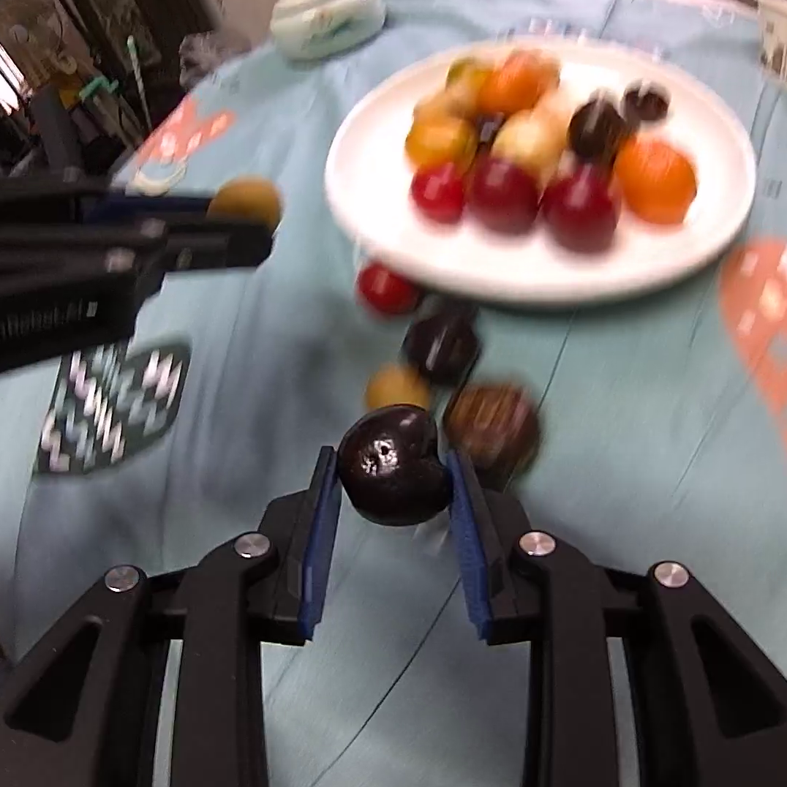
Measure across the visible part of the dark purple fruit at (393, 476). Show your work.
True size ≈ 3.2 cm
Opposite edges: (377, 409), (406, 526)
Size in pixels = √((406 − 377)² + (526 − 409)²) = 121 px
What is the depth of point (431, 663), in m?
0.138
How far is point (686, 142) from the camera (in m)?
0.218
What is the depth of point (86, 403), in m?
0.258
